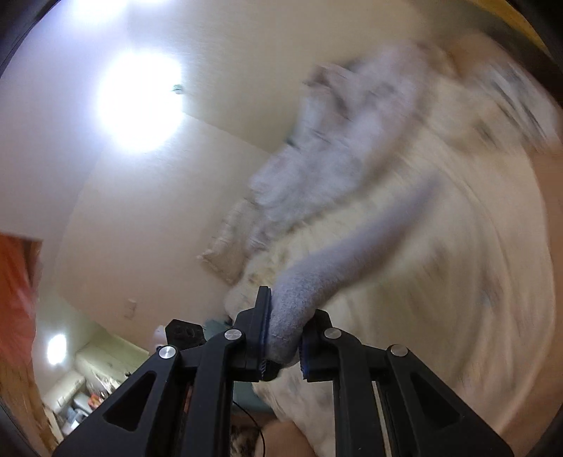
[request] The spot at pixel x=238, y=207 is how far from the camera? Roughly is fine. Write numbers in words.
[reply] One hundred sixty-nine centimetres.
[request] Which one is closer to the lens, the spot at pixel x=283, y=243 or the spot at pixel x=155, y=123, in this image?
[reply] The spot at pixel x=283, y=243.
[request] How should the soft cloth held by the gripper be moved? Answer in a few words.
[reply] Lift slowly, keeping a firm grip.
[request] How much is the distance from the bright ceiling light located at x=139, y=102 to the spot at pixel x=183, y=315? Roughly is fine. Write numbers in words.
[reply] Two hundred two centimetres.
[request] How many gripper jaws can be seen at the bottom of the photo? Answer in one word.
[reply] Two
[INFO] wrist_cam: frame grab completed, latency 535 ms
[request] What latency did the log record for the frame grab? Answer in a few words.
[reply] 535 ms
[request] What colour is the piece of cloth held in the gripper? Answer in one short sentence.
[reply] The cloth is grey.
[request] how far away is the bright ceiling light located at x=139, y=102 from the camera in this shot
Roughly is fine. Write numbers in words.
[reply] One hundred forty-six centimetres.
